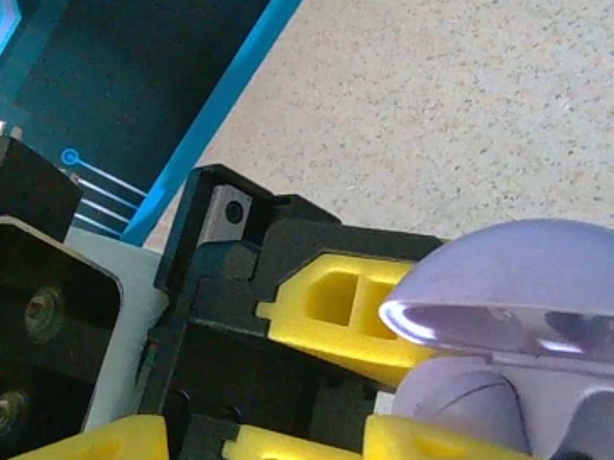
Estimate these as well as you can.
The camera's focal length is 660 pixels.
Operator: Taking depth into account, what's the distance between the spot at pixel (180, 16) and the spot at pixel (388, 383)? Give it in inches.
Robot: The real-world distance between the spot at pixel (180, 16) and the spot at pixel (388, 383) is approximately 24.0 inches.
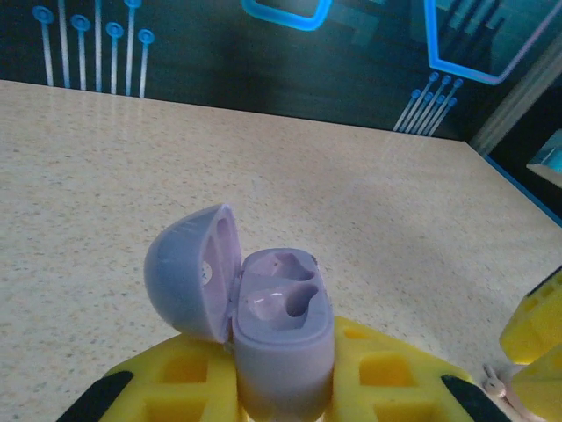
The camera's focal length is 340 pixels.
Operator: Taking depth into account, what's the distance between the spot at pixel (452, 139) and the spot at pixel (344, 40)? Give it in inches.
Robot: The real-world distance between the spot at pixel (452, 139) and the spot at pixel (344, 40) is approximately 16.7 inches.
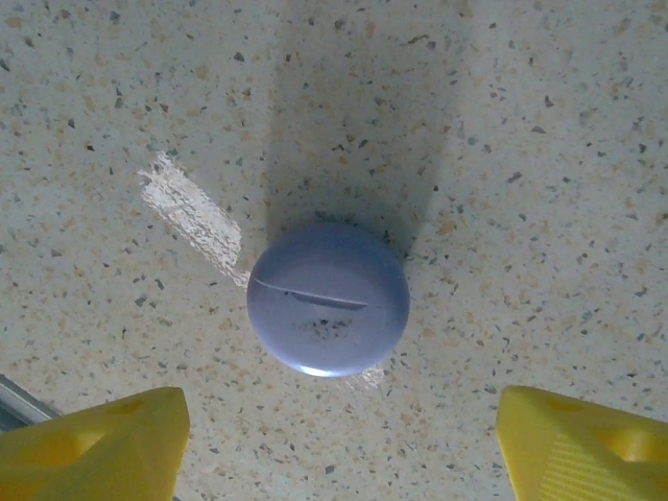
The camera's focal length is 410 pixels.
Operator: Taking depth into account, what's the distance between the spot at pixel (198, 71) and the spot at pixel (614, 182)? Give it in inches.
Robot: The real-world distance between the spot at pixel (198, 71) and the spot at pixel (614, 182) is approximately 4.9 inches.
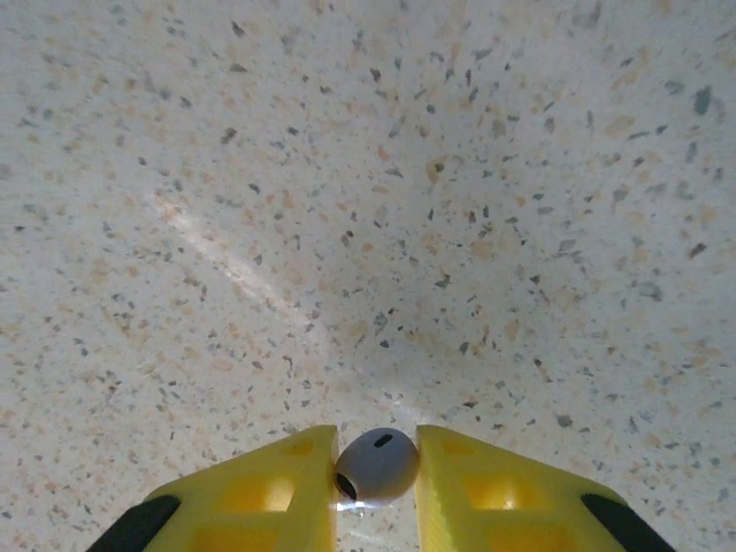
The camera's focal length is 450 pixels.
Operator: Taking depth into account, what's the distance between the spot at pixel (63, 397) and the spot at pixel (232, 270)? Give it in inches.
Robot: The real-world distance between the spot at pixel (63, 397) and the spot at pixel (232, 270) is approximately 2.8 inches.
